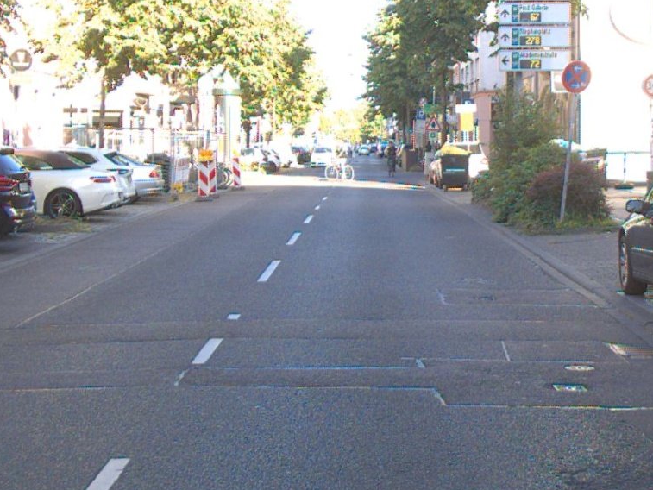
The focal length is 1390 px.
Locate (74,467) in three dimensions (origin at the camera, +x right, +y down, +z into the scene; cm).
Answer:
(-122, 102, 693)

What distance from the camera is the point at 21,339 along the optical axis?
11990 millimetres

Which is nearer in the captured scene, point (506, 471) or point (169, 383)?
point (506, 471)

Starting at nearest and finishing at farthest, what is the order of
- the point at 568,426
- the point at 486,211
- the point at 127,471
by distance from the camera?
the point at 127,471
the point at 568,426
the point at 486,211

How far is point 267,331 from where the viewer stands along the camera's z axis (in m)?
11.8

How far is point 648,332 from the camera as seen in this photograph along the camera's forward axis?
1192 centimetres

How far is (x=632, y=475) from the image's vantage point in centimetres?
680

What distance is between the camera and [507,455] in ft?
23.4

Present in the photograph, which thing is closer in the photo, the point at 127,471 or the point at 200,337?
the point at 127,471

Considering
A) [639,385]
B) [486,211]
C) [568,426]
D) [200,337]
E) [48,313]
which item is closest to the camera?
[568,426]

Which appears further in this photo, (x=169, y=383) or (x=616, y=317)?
(x=616, y=317)

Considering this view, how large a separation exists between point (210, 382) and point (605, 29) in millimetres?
39454

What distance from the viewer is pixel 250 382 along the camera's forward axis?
9315mm

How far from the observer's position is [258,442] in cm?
734

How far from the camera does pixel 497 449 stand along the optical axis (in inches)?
287

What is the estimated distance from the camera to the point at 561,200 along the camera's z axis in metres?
25.1

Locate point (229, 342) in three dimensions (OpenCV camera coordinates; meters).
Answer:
(-0.77, 0.73, 11.17)

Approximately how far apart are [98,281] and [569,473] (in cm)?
1060

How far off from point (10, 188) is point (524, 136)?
1400 cm

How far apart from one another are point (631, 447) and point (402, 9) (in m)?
55.7

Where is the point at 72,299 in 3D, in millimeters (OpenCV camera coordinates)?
(-2663, 540, 14957)

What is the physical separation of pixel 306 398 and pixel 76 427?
4.85ft

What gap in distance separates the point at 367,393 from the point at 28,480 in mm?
2705
